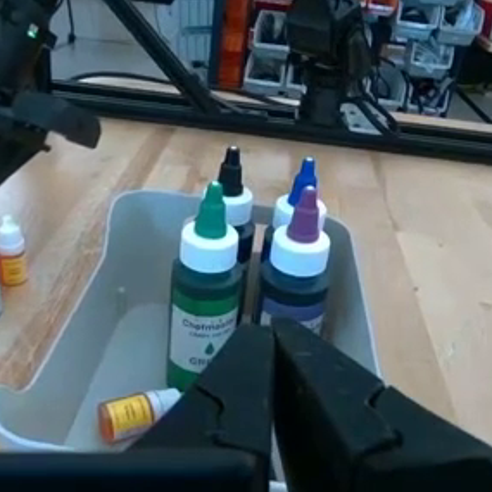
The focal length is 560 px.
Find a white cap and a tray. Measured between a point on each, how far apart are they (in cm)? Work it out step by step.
White cap: at (299, 258), depth ≈ 26.0 cm
Tray: at (102, 365), depth ≈ 31.7 cm
Gap in the image plane ≈ 12.1 cm
Depth gap = 31.7 − 26.0 = 5.7 cm
Distance = √(gap in the image plane² + depth gap²) = √(12.1² + 5.7²) = 13.4 cm
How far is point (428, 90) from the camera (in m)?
2.225
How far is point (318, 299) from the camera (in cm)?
27.1
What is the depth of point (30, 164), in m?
0.557
